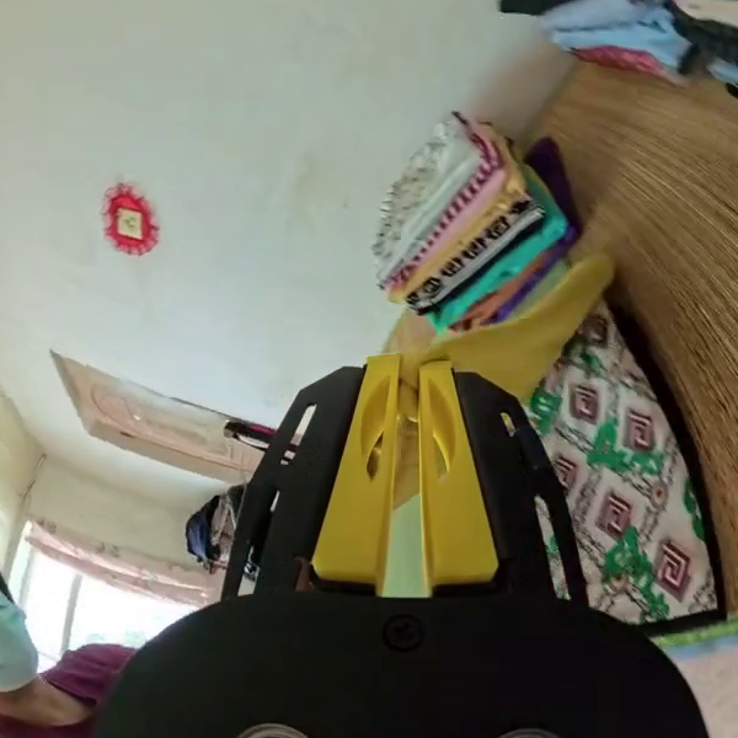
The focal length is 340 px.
Q1. Estimate the camera's range to pixel x=191, y=392.
(A) 83 centimeters
(B) 172 centimeters
(C) 40 centimeters
A1. (B) 172 centimeters

Q2. camera to pixel x=268, y=225 distance pls
(A) 54 centimeters
(B) 102 centimeters
A2. (B) 102 centimeters

Q3. Depth estimate for pixel x=336, y=309, please.
(A) 82 centimeters
(B) 201 centimeters
(C) 128 centimeters
(D) 52 centimeters
A3. (C) 128 centimeters

Q4. How far is pixel x=162, y=349 to pixel x=268, y=225?
(A) 400 centimeters
(B) 87 centimeters
(C) 40 centimeters
(D) 186 centimeters
A4. (B) 87 centimeters

Q5. Please determine how far apart pixel x=336, y=309 and pixel x=652, y=582 are.
(A) 66 centimeters
(B) 36 centimeters
(C) 19 centimeters
(D) 121 centimeters
A5. (D) 121 centimeters

Q6. Note to self: check how much farther pixel x=162, y=349 is from the camera than pixel x=607, y=89.
(A) 39 centimeters
(B) 99 centimeters
(C) 62 centimeters
A6. (B) 99 centimeters

